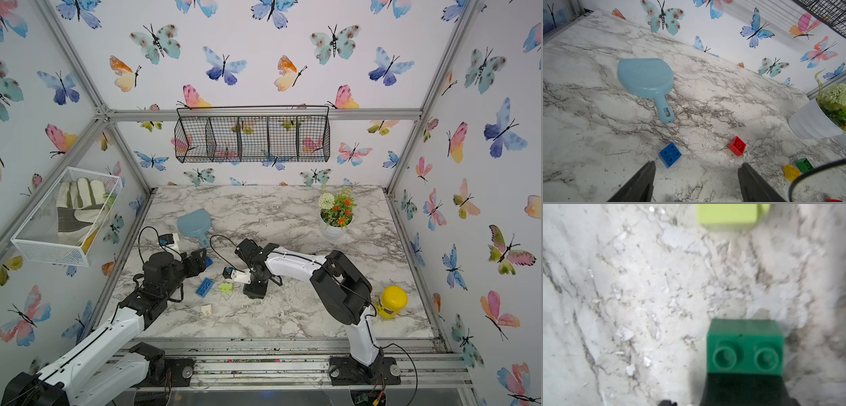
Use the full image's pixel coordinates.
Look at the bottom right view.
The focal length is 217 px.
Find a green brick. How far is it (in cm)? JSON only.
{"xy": [746, 352], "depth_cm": 9.0}
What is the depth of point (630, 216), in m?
0.10
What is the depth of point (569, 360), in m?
0.12
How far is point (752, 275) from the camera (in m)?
0.10
